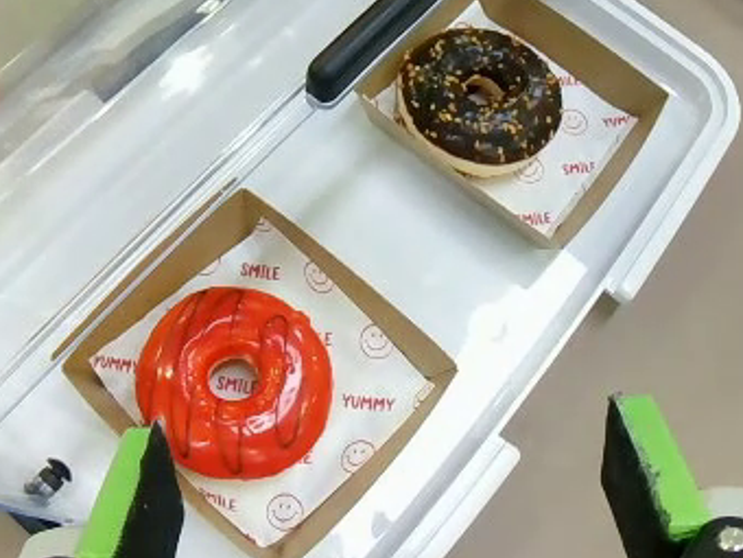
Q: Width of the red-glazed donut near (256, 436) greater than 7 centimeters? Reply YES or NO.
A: YES
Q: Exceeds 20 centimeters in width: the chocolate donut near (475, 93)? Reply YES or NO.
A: NO
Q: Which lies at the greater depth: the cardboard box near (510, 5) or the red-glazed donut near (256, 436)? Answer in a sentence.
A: From the camera's viewpoint, the farther of the cardboard box near (510, 5) and the red-glazed donut near (256, 436) is the cardboard box.
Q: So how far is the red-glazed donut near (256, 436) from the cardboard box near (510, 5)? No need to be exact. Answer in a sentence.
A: The red-glazed donut near (256, 436) and the cardboard box near (510, 5) sit about 30 centimeters from each other.
